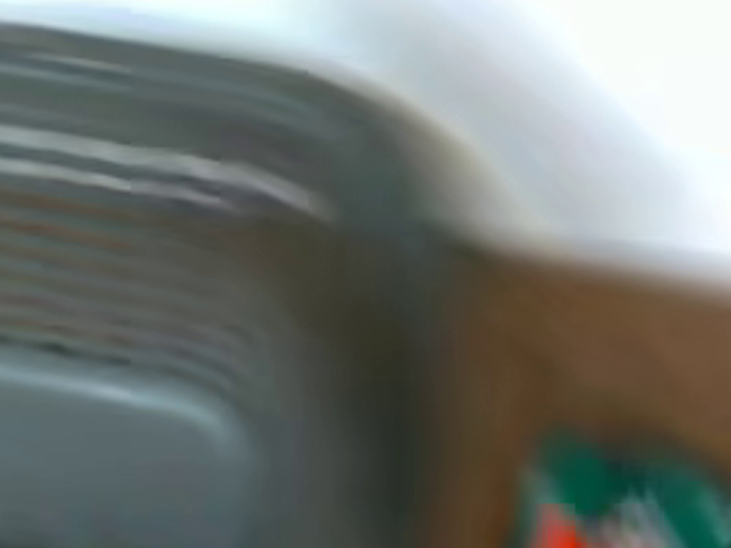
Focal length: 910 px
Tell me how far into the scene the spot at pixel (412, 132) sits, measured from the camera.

56.0 centimeters

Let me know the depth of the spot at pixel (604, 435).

59.4 centimeters

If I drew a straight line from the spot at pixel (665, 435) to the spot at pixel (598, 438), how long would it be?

4.3 centimeters

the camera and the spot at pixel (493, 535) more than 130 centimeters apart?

nope

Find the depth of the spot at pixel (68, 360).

50.3 centimeters

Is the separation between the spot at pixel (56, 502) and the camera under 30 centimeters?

nope

